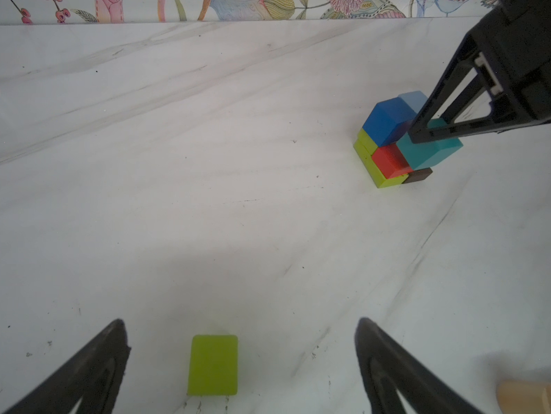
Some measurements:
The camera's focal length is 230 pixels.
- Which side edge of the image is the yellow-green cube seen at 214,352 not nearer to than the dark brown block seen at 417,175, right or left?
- Right
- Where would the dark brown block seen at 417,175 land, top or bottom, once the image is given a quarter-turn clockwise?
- Bottom
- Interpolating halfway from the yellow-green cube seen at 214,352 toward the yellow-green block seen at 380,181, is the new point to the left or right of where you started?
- Right
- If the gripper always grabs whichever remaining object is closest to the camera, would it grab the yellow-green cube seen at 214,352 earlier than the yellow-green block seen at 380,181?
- Yes
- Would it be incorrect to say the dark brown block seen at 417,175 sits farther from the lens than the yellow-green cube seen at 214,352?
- No
